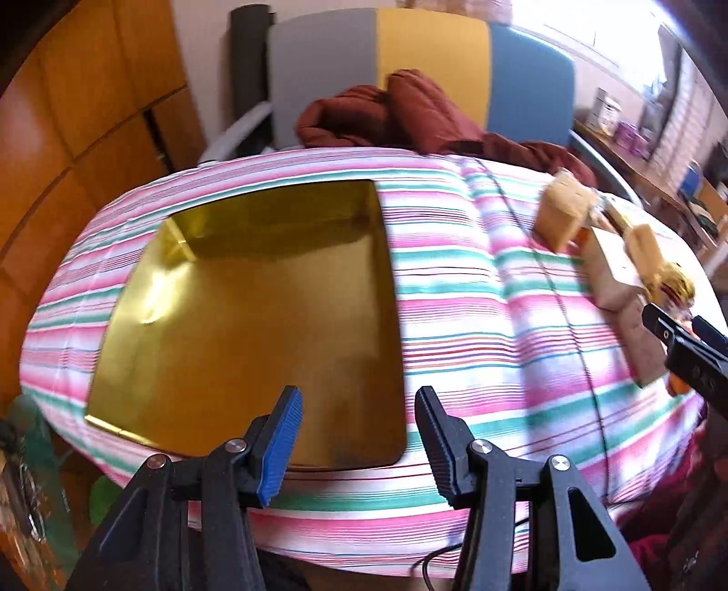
What is the depth separation between the surface at x=381, y=510 and the surface at x=418, y=361, the farther of the two?
A) 9.4 cm
B) 6.1 cm
C) 4.0 cm
B) 6.1 cm
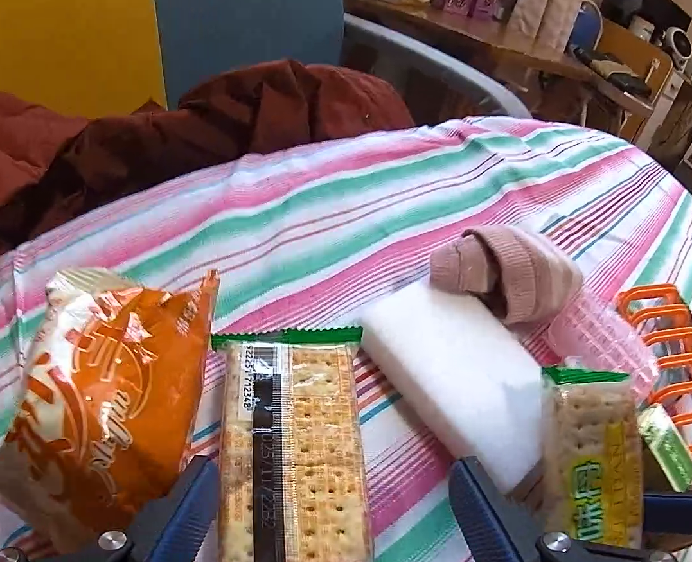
What is the depth separation between the surface at x=293, y=335 and the surface at x=229, y=83, the farther of the two?
A) 13.3 cm
B) 20.0 cm
A) 13.3 cm
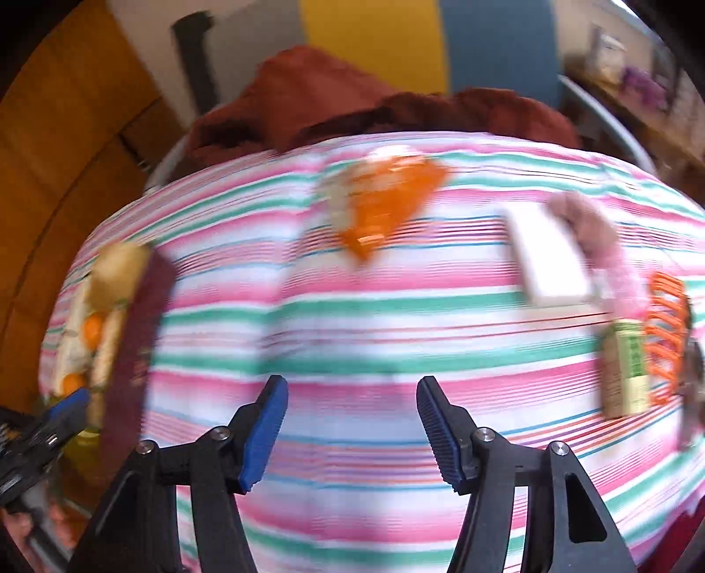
What is the depth separation between the surface at x=525, y=314 and the surface at x=176, y=253, the farther of the two?
A) 7.5 cm
B) 12.1 cm
B) 12.1 cm
